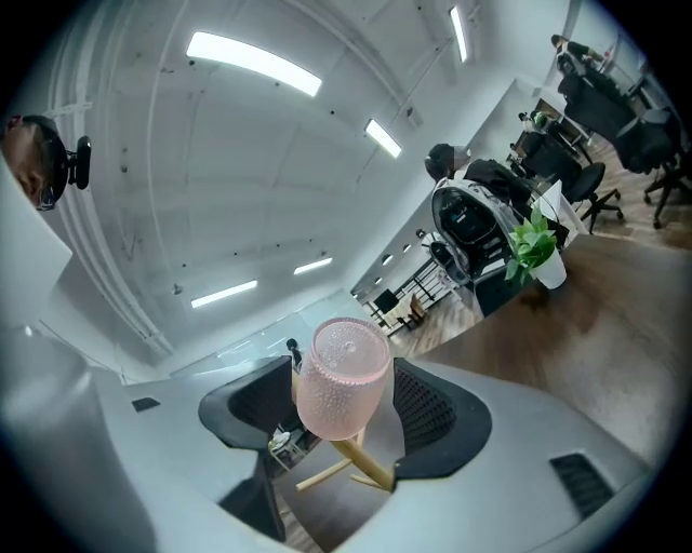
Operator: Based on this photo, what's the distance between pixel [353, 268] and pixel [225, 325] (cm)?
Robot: Approx. 411.8 cm
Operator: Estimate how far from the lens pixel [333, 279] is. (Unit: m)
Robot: Approx. 5.718 m
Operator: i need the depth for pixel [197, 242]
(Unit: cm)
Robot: Approx. 227.9 cm
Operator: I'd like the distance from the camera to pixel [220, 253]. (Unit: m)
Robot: Approx. 2.780 m
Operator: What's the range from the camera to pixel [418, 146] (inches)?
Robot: Approx. 127.0 in
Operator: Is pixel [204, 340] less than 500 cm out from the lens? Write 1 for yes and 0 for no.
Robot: 1
